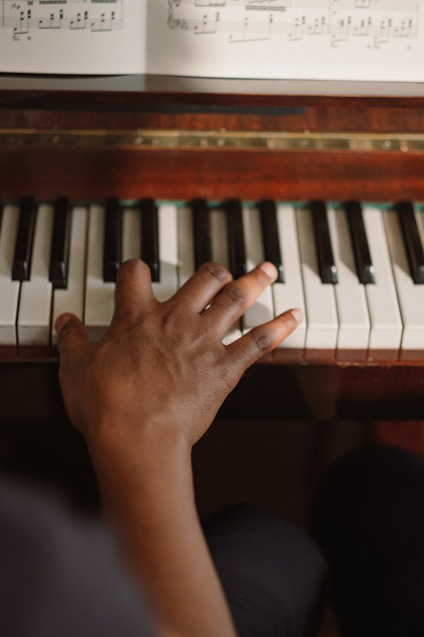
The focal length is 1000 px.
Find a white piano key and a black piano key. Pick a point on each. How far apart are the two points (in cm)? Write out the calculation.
White piano key: at (291, 274), depth ≈ 75.0 cm
Black piano key: at (60, 244), depth ≈ 74.7 cm
Gap in the image plane ≈ 17.4 cm
Depth gap = 75.0 - 74.7 = 0.3 cm
Total distance = √(gap in the image plane² + depth gap²) = √(17.4² + 0.3²) = 17.4 cm
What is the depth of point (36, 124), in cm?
73.9
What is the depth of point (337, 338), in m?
0.732
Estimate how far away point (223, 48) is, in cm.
71.3
